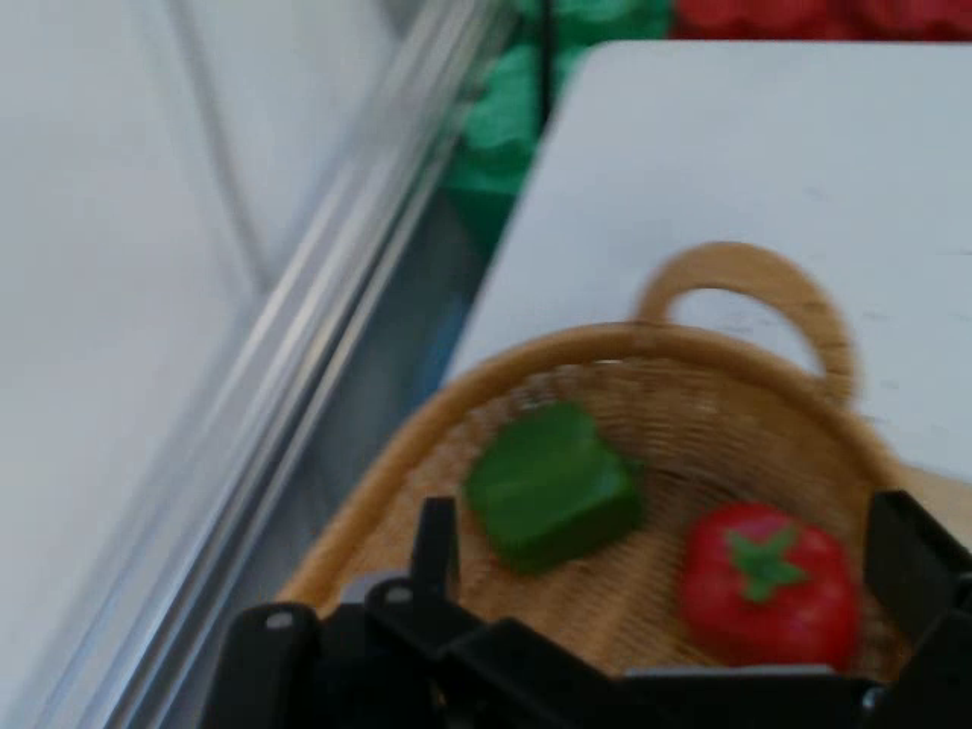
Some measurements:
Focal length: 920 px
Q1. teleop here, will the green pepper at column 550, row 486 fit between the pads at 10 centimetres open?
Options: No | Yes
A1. Yes

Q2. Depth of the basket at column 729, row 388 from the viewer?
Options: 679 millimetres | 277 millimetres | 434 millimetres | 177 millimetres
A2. 434 millimetres

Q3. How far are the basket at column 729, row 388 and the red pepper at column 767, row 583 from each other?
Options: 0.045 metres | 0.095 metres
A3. 0.095 metres

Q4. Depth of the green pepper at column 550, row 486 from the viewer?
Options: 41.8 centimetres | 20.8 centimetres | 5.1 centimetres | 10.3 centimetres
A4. 41.8 centimetres

